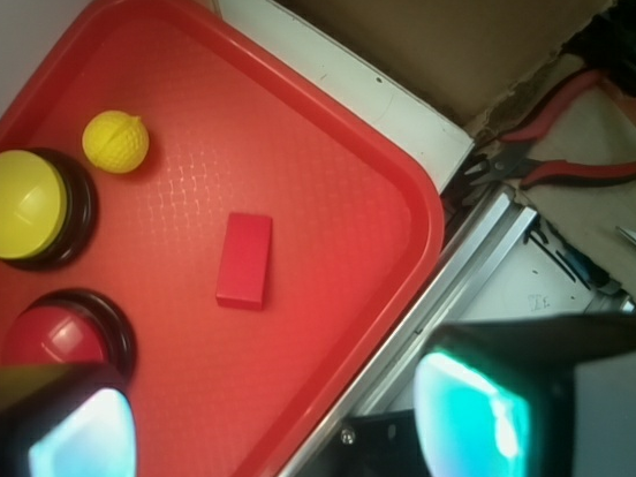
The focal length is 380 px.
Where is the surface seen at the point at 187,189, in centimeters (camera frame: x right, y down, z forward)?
(-9.2, -3.5, 26.2)

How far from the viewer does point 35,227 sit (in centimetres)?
22.0

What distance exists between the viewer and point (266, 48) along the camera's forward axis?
0.276m

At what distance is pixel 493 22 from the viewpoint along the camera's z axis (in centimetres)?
21.4

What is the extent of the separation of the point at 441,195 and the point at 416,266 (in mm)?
61

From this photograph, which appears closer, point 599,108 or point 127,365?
point 127,365

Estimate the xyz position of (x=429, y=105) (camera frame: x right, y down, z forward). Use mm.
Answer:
(82, -97, 286)

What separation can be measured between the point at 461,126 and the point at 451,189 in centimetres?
5.2

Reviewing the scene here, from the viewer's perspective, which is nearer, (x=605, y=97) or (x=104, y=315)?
(x=104, y=315)

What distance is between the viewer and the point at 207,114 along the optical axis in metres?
0.266

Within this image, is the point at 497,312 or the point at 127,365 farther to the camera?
the point at 497,312

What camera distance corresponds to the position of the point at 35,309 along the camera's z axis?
0.711 feet

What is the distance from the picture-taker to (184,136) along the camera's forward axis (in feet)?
0.865

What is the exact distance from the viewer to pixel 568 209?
0.267 meters

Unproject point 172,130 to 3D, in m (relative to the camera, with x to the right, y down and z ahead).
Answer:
(-0.103, -0.077, 0.263)

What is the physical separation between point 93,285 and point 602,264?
357 mm

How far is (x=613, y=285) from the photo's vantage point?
27.7 cm

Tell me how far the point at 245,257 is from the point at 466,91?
0.190 m

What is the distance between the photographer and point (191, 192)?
26.2 centimetres

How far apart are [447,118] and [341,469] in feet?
0.845

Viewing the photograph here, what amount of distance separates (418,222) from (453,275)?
4.2 centimetres
